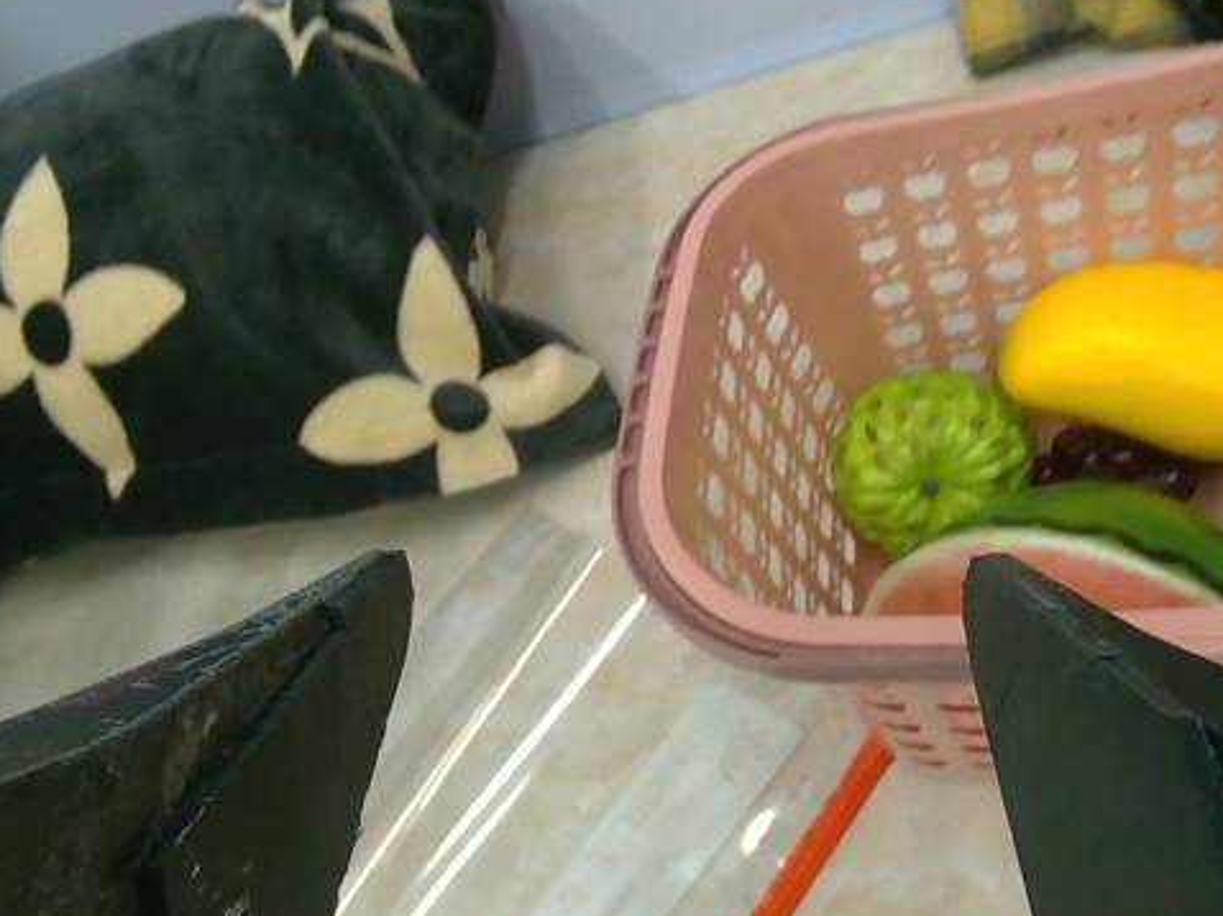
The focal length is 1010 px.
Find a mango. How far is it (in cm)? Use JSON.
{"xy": [1183, 351], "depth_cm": 33.7}
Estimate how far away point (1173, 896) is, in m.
0.083
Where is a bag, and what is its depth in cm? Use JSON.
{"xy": [536, 827], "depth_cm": 42.0}
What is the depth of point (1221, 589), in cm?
26.6
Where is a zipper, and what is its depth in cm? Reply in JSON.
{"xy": [791, 878], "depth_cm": 37.2}
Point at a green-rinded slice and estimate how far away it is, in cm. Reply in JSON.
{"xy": [1075, 530], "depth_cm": 28.5}
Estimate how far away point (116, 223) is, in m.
0.501
